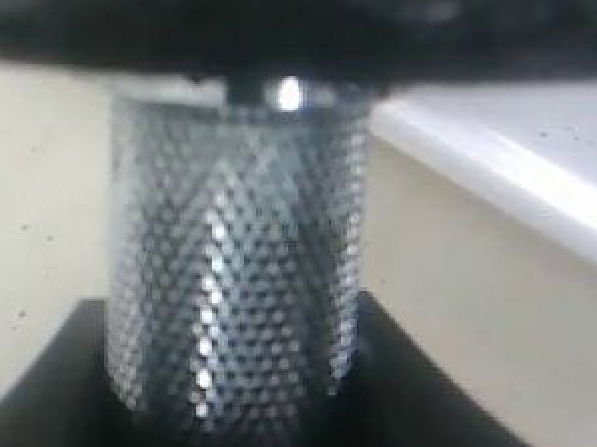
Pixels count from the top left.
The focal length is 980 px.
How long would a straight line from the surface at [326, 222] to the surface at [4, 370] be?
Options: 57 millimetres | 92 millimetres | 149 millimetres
149 millimetres
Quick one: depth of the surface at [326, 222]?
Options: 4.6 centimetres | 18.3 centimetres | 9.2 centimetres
9.2 centimetres
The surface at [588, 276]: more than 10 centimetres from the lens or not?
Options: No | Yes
Yes
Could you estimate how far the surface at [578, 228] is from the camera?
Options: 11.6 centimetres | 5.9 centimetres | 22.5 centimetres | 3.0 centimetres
22.5 centimetres
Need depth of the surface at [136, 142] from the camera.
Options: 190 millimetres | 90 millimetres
90 millimetres
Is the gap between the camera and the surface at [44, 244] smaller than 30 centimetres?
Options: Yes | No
Yes
